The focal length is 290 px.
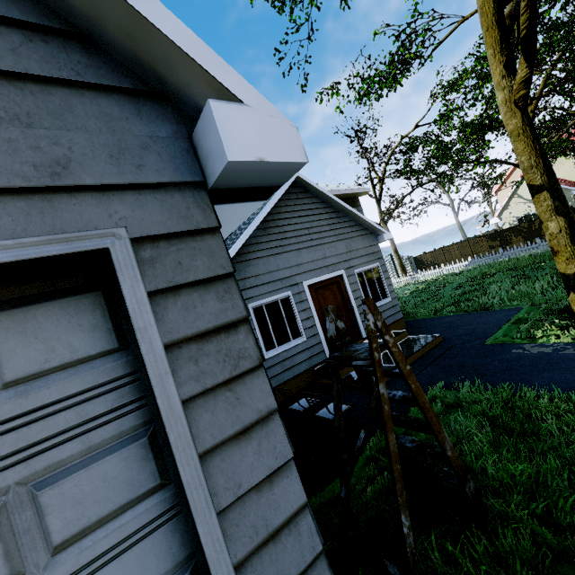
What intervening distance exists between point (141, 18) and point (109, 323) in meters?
1.32

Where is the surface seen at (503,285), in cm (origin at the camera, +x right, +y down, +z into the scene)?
(906, -9, 1205)

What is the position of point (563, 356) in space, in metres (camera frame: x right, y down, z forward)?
(4.82, 1.20, 5.02)

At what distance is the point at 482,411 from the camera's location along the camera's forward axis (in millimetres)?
4039

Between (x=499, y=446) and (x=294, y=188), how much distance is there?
7517 millimetres

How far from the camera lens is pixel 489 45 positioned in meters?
6.07

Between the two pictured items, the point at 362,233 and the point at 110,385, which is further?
the point at 362,233

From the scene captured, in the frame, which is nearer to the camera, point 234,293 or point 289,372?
point 234,293

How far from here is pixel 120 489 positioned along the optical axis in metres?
1.18

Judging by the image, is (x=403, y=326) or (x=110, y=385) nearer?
(x=110, y=385)

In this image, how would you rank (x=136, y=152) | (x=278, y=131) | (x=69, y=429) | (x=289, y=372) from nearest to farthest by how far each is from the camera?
(x=69, y=429) < (x=136, y=152) < (x=278, y=131) < (x=289, y=372)

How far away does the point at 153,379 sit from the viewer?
1200mm

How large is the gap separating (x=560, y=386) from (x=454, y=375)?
159cm

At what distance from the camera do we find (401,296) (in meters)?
18.5

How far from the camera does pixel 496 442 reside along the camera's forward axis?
3.54m

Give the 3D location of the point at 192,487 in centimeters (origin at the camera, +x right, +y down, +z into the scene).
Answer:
(-40, 84, 120)

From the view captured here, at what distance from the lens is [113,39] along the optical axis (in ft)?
4.38

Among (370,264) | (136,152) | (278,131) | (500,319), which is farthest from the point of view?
(370,264)

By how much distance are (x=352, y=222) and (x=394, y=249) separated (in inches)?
776

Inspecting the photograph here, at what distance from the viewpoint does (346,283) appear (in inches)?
355

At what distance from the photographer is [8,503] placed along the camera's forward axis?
1009mm

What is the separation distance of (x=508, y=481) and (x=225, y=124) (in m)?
3.84

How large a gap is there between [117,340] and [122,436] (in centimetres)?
40
